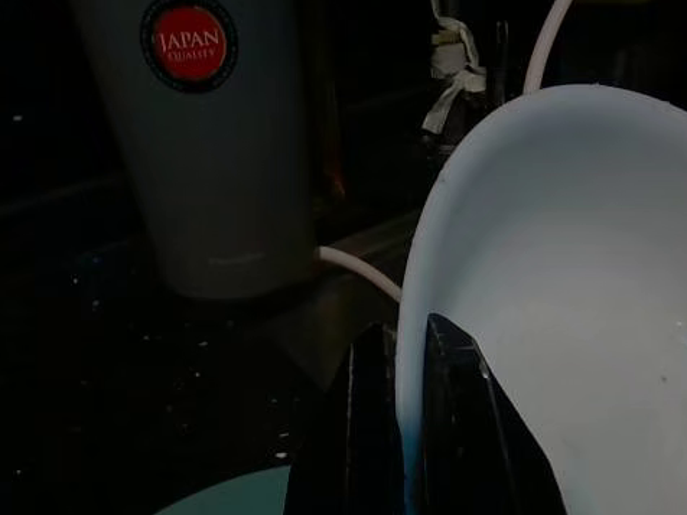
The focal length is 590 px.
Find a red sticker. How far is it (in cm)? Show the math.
Pixel: (191, 43)
Endpoints: (142, 41), (235, 41)
Apparent span = 235 − 142 = 93 px
Physical span ≈ 4.5 cm
Depth = focal length × physical span ÷ apparent span = 590 × 4.5 ÷ 93 = 28.5 cm
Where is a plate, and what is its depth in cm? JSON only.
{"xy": [634, 318], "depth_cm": 15.0}
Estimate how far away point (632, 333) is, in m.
0.149
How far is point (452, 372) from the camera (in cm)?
8.0
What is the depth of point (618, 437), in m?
0.139
